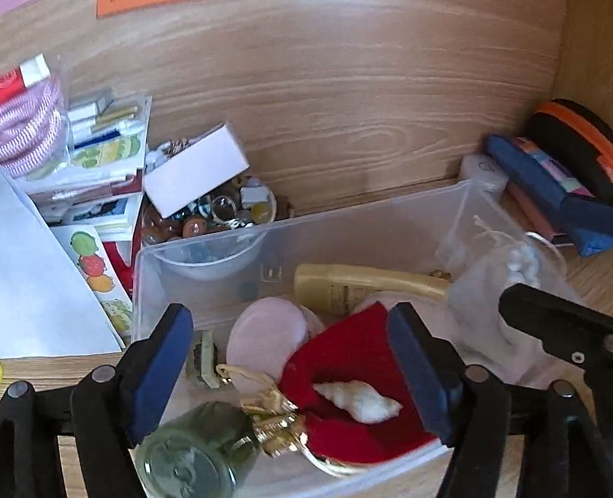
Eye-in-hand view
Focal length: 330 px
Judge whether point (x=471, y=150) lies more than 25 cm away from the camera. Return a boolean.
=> true
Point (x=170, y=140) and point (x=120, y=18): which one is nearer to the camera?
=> Closer: point (x=120, y=18)
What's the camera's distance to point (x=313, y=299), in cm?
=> Point (x=313, y=299) sits about 22.3 cm away.
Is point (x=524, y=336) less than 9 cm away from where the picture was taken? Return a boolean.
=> false
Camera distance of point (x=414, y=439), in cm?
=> That's 11.9 cm.
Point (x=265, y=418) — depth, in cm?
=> I'd say 13.7 cm.
